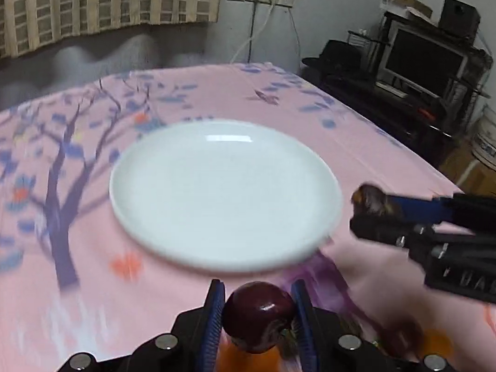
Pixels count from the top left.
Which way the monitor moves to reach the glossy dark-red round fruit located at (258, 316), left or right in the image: left.
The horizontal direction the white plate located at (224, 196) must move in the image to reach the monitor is right.
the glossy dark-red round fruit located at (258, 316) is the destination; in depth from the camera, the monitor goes closer
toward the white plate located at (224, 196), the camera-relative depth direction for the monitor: closer
